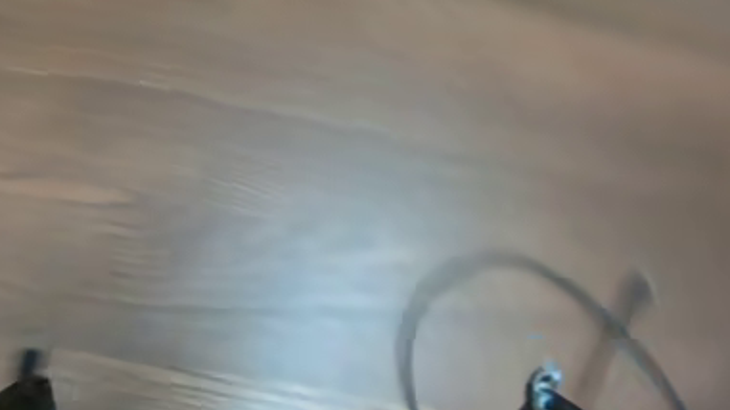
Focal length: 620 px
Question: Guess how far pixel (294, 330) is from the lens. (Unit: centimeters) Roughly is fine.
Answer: 47 cm

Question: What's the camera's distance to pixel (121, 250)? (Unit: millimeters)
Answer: 453 mm

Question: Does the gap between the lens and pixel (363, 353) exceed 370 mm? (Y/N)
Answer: Y

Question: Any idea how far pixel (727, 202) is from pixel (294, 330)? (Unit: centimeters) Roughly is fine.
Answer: 42 cm

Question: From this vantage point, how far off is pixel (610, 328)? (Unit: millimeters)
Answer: 546 mm

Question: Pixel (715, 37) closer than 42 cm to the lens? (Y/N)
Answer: N

